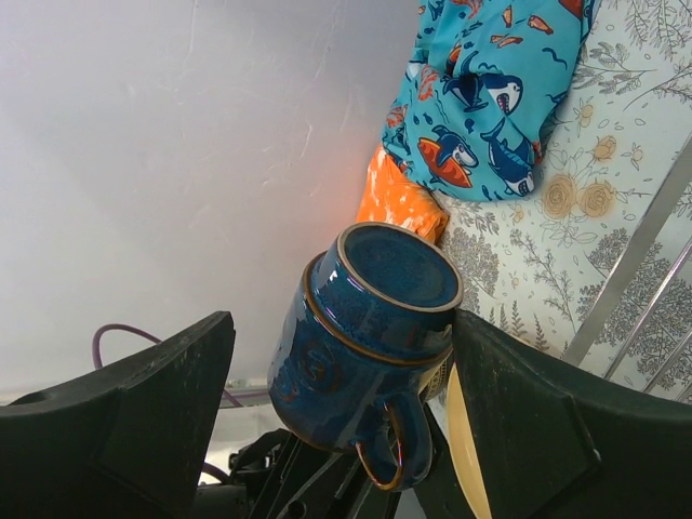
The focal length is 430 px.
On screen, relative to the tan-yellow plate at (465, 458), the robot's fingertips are higher.
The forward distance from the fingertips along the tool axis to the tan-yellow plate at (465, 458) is 5.3 cm.
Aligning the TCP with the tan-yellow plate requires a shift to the right.
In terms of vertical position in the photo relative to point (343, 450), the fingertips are further up.
